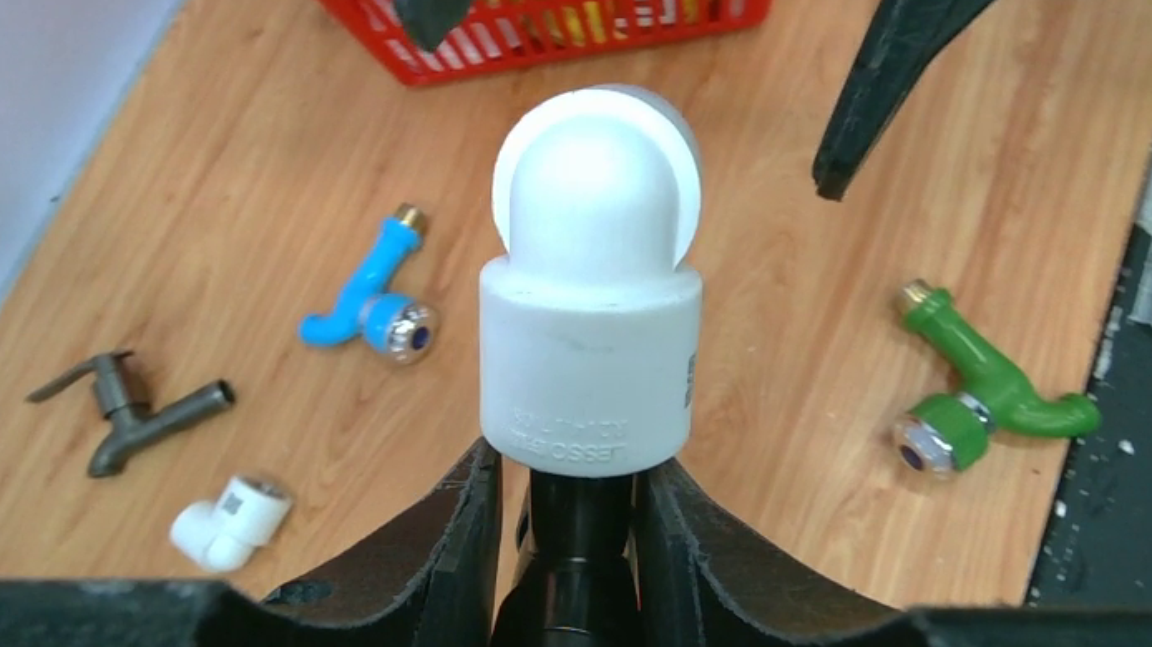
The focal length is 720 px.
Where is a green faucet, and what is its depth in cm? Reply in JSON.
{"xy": [946, 428], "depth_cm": 33.1}
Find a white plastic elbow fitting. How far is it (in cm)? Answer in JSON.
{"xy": [590, 289], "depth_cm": 10.4}
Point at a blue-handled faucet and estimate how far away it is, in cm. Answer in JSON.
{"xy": [374, 314], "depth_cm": 42.3}
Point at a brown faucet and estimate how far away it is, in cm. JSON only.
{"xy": [120, 389], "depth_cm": 46.5}
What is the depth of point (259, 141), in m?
0.53
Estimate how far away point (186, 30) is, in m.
0.59
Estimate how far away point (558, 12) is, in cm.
43.0
